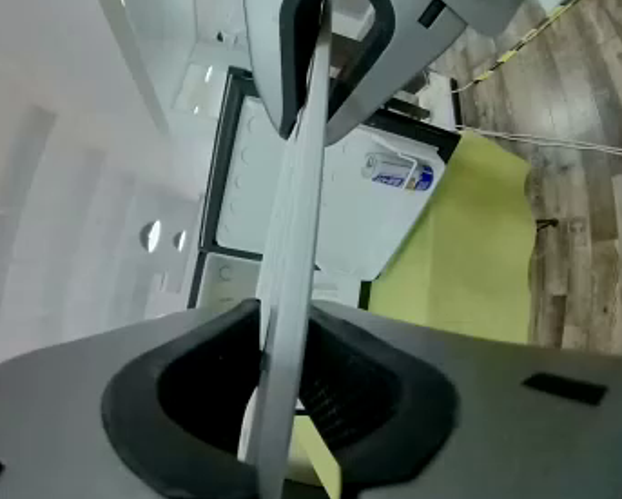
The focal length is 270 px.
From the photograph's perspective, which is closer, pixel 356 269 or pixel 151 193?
pixel 356 269

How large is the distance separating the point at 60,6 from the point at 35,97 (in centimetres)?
155.2

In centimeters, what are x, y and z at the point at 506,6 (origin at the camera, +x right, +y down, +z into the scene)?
(8.8, -9.2, 7.4)

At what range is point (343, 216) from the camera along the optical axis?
0.569m

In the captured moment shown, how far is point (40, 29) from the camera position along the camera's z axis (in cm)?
91.4

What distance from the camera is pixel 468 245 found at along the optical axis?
0.642 meters

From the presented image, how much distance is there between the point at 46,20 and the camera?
859 millimetres

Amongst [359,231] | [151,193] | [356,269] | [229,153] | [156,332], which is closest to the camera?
[156,332]

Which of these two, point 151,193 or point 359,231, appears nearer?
point 359,231

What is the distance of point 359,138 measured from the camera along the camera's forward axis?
17.04 inches

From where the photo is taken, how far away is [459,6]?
0.252 ft

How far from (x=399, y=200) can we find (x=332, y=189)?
5.45 inches

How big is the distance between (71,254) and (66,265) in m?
0.170

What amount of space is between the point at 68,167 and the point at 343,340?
157.68 inches

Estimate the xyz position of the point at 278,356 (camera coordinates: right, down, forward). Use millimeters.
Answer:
(-9, 33, 85)

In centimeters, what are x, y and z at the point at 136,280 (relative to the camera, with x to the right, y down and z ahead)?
(-249.5, 57.5, 363.9)

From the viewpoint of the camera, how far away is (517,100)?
41.84 inches

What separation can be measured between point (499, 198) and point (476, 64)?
120.3 cm

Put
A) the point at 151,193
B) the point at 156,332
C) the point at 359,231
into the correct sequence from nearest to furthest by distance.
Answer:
1. the point at 156,332
2. the point at 359,231
3. the point at 151,193

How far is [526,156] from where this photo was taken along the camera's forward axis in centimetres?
105.7

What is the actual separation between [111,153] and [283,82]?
405.3 centimetres

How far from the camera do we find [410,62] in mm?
101

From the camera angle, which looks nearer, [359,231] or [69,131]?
[359,231]
